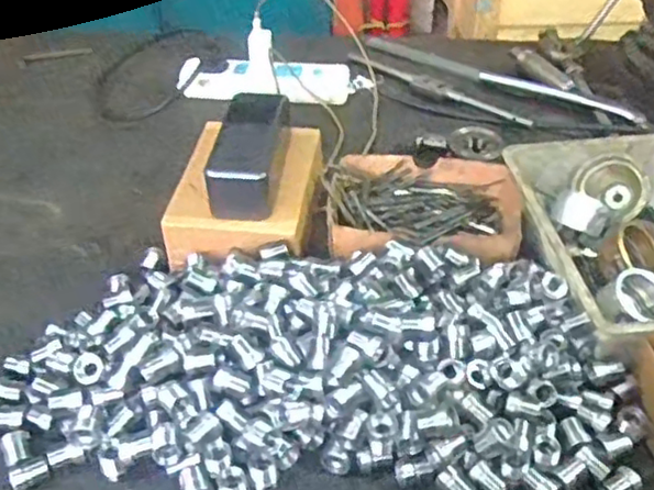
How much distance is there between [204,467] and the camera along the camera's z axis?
49.0cm

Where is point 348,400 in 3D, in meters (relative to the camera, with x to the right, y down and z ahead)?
(0.015, 0.104, 0.492)

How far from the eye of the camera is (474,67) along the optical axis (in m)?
0.963

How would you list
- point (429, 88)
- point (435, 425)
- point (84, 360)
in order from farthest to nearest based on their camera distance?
1. point (429, 88)
2. point (84, 360)
3. point (435, 425)

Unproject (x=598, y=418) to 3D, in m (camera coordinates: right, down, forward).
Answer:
(0.194, 0.124, 0.516)

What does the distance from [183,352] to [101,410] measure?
0.067m

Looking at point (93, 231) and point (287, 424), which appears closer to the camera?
point (287, 424)

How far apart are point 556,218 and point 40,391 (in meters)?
0.443

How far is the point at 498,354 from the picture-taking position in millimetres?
527

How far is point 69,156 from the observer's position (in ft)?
2.696

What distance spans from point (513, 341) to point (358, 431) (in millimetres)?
137

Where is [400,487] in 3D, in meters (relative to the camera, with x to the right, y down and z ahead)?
(0.049, 0.161, 0.484)

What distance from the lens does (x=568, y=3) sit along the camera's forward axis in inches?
80.11

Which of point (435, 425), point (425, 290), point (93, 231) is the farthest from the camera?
point (93, 231)

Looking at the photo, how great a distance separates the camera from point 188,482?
1.579 feet

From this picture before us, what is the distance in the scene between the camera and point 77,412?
507 millimetres

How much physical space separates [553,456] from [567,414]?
41 mm

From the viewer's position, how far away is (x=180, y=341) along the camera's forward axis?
20.84 inches

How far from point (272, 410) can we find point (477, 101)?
0.528 meters

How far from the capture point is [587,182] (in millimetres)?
707

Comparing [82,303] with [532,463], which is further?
[82,303]

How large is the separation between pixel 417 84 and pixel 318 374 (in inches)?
20.36
